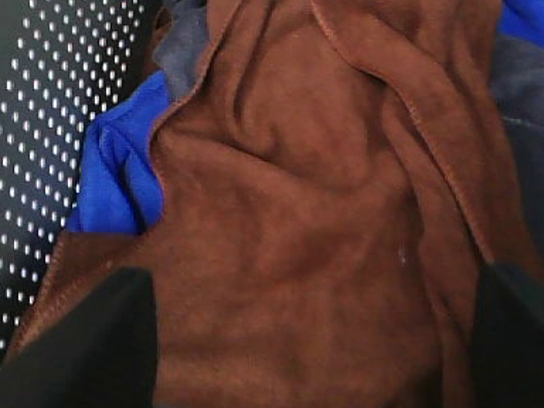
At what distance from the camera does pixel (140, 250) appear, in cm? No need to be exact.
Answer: Estimated at 30 cm.
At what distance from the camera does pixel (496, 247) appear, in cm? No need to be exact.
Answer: Estimated at 27 cm.
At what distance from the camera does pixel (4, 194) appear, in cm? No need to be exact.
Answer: Estimated at 30 cm.
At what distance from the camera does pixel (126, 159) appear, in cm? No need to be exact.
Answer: Estimated at 35 cm.
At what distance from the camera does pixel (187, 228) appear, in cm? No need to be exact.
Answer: Estimated at 30 cm.
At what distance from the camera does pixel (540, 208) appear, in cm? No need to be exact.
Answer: Estimated at 29 cm.
